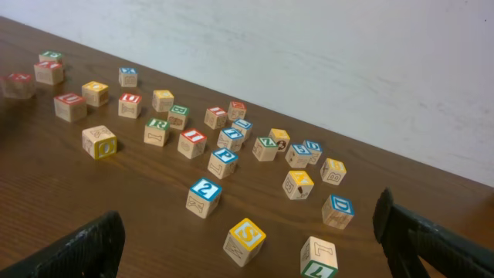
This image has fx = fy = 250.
> If columns are counted from the image's right edge, is the cube at <98, 137>'s column number minus the butterfly block at <297, 184>'s negative or positive?
positive
> If crop_x is updated from the butterfly block at <297, 184>'s center x to the cube at <98, 137>'s center x, does the crop move toward the left or right?
left
> Reading the photo row by row from the top, which of the butterfly block at <297, 184> or the cube at <98, 137> would you reach first?
the cube
